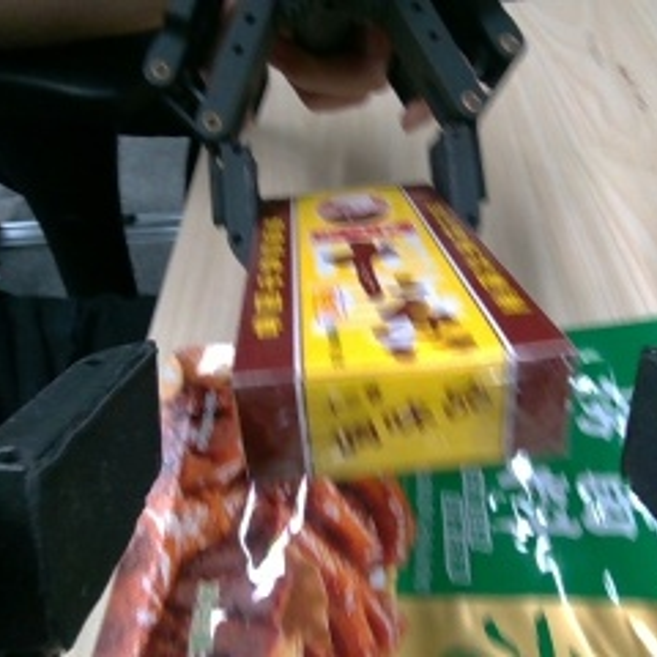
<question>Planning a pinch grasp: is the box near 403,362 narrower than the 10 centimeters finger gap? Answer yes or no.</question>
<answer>yes</answer>
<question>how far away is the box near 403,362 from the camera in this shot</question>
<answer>roughly 11.3 centimeters</answer>
